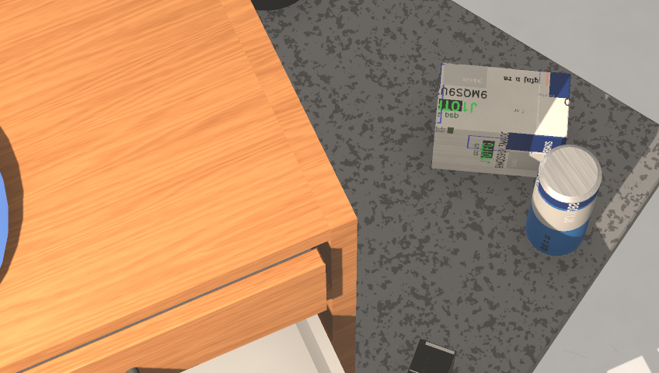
Let me know the depth of the can at (563,200). Use cm. No need to be exact. Digits only.
Answer:
162
how far away is the spot at (538,192) from the camera in this shot
Use cm. No need to be exact. Digits only.
Answer:
164
Has the box at (499,119) got more than 100 cm of space between it and the camera? True or false?
Answer:
True.
Report the point-to-point distance between the can at (563,200) and the box at (499,119). Use cm. No need to be exact. Digits only.
Answer:
11
